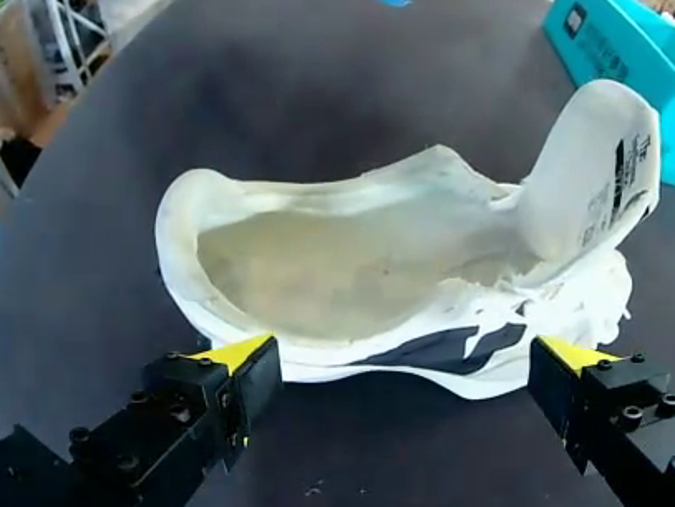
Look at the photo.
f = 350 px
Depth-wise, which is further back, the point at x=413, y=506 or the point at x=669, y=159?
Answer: It would be the point at x=669, y=159.
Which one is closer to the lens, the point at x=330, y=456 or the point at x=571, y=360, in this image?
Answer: That's the point at x=571, y=360.
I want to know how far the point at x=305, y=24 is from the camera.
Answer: It's about 38.0 centimeters away.
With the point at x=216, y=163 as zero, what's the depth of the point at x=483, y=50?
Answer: Depth difference is 10.9 centimeters.
